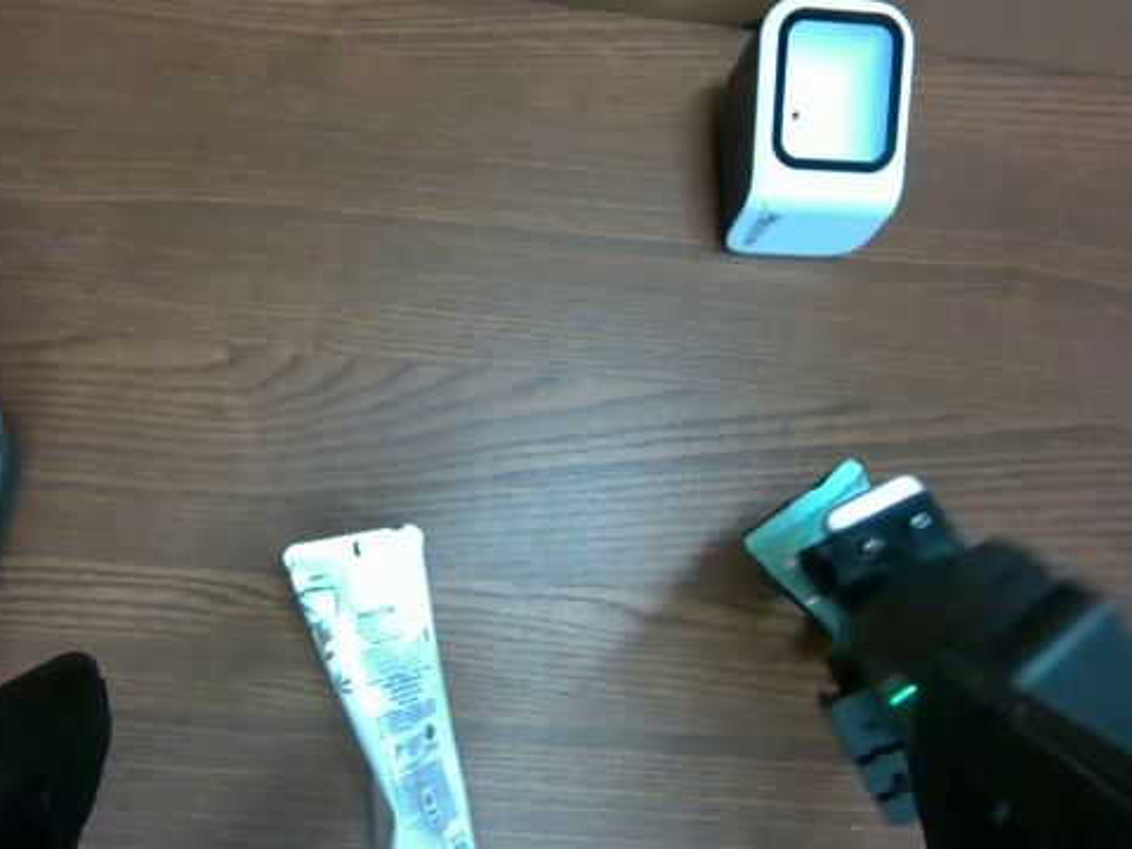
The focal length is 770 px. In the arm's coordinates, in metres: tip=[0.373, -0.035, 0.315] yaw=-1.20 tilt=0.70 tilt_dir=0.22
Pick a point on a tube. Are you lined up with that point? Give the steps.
Tube: at (354, 574)
Spot straight below the gripper: (420, 632)
Gap right in the image: about -0.033 m
Gap up in the image: about 0.028 m
Image right, in the arm's axes = (cos(yaw), sin(yaw)) = (cos(-1.20), sin(-1.20)) = (0.362, -0.932)
Image up, in the arm's axes = (-sin(yaw), cos(yaw)) = (0.932, 0.362)
Move = gap right * image right + gap up * image up = -0.033 * (0.362, -0.932) + 0.028 * (0.932, 0.362) = (0.014, 0.041) m
Target = tip + move = (0.373, -0.035) + (0.014, 0.041) = (0.387, 0.006) m
Distance to move = sqrt(0.014^2 + 0.041^2) = 0.043 m
Lined up (within 0.02 m)? 0.043 >= 0.02, so no
